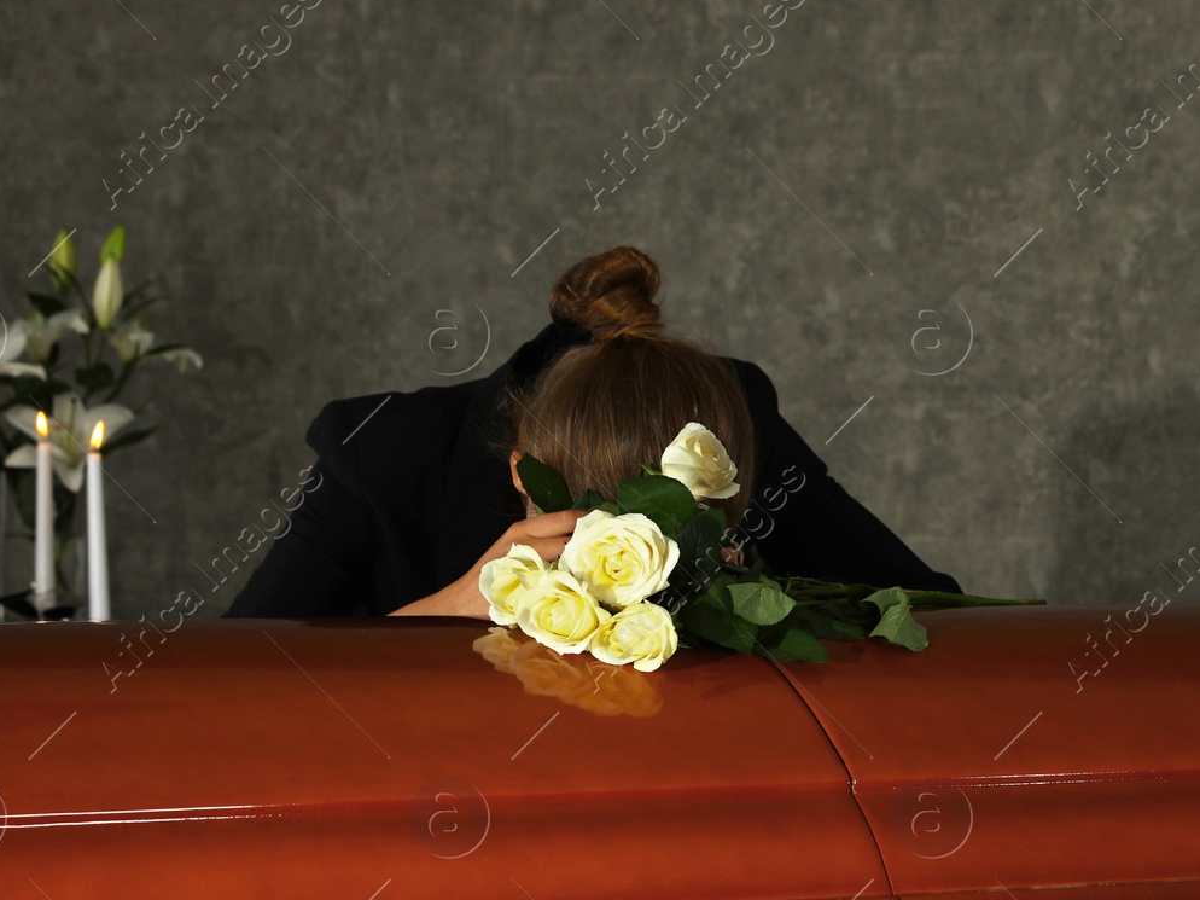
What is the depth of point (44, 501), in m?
2.291
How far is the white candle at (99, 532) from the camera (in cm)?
223.8
